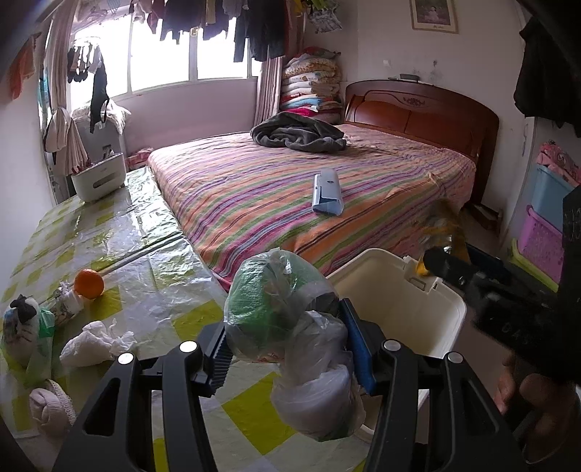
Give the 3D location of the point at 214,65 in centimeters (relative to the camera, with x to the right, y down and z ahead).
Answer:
(-92.2, -219.3, 191.0)

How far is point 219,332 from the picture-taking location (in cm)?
8.6

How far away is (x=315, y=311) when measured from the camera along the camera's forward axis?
0.09 metres

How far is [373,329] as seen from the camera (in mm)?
86

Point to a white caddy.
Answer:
[98, 178]

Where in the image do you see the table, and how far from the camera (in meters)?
(145, 254), 0.301 meters

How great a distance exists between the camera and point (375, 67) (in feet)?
5.49

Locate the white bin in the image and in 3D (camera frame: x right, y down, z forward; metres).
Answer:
[407,301], at (0.170, 0.081, 0.285)

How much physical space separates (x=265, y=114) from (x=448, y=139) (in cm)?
211.5

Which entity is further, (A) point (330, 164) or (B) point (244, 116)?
(B) point (244, 116)

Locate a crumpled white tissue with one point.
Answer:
[94, 345]

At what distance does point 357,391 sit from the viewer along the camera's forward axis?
7.9cm

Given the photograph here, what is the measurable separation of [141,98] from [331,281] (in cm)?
268.2

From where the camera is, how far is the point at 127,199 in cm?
49.9

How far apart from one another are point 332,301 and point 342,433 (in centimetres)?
6.5

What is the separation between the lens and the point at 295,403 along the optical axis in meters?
0.07

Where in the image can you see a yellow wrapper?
(441, 232)

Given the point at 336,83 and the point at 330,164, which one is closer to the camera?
the point at 330,164

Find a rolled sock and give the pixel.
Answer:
(47, 403)

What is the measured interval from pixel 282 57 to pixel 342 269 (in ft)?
9.61

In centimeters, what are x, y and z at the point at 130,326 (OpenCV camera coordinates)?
(-18.1, 9.1, 19.3)

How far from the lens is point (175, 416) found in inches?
1.62

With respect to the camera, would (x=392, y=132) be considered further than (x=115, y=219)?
Yes
